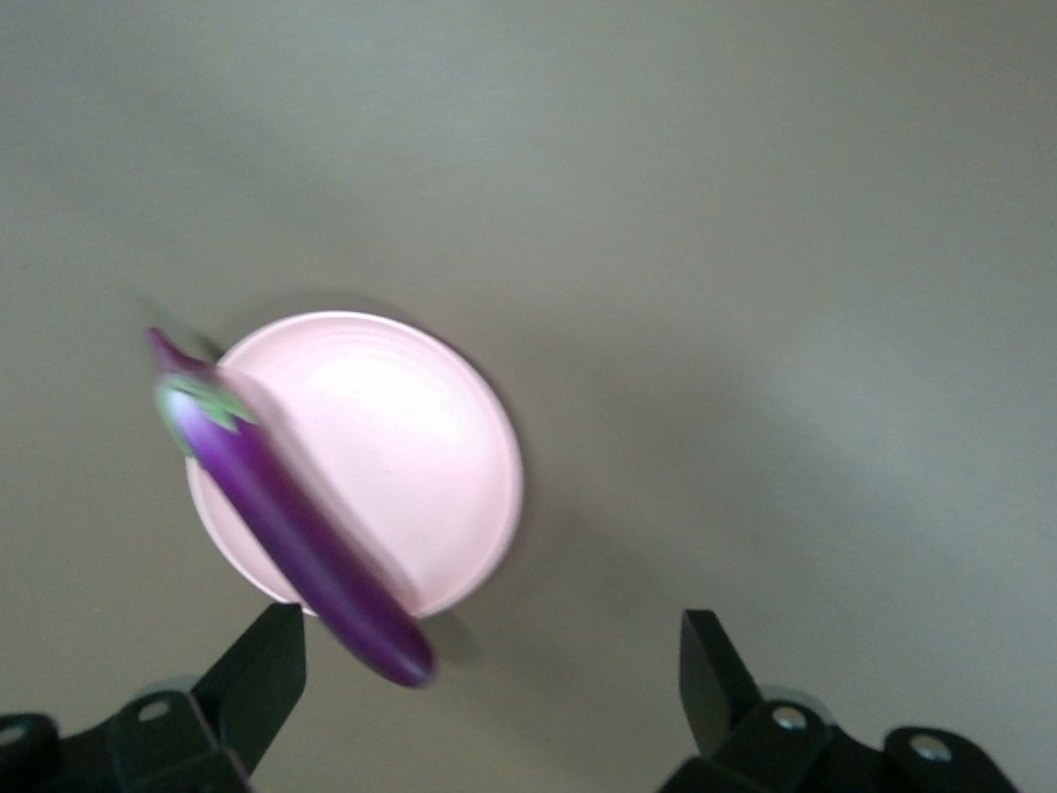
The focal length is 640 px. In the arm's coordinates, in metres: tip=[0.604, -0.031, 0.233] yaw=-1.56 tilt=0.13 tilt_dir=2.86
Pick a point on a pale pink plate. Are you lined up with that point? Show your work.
Pale pink plate: pixel (402, 430)
Where the gripper would land: (530, 425)
Gap right in the image ≈ -0.078 m
Gap up in the image ≈ -0.001 m
Image right, in the arm's axes = (cos(yaw), sin(yaw)) = (cos(-1.56), sin(-1.56)) = (0.011, -1.000)
Image up, in the arm's axes = (-sin(yaw), cos(yaw)) = (1.000, 0.011)
Move = gap right × image right + gap up × image up = -0.078 × (0.011, -1.000) + (-0.001) × (1.000, 0.011) = (-0.002, 0.078) m
New position = tip + move = (0.604, -0.031) + (-0.002, 0.078) = (0.602, 0.047) m
Length of the move = √((-0.002)² + 0.078²) = 0.078 m
Lined up (within 0.02 m)? 0.078 ≥ 0.02, so no
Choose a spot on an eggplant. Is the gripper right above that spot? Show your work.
Eggplant: pixel (218, 430)
Where the gripper would land: (530, 425)
Gap right in the image ≈ -0.162 m
Gap up in the image ≈ 0.014 m
Image right, in the arm's axes = (cos(yaw), sin(yaw)) = (cos(-1.56), sin(-1.56)) = (0.011, -1.000)
Image up, in the arm's axes = (-sin(yaw), cos(yaw)) = (1.000, 0.011)
Move = gap right × image right + gap up × image up = -0.162 × (0.011, -1.000) + 0.014 × (1.000, 0.011) = (0.012, 0.162) m
New position = tip + move = (0.604, -0.031) + (0.012, 0.162) = (0.616, 0.131) m
Length of the move = √(0.012² + 0.162²) = 0.162 m
Lined up (within 0.02 m)? 0.162 ≥ 0.02, so no
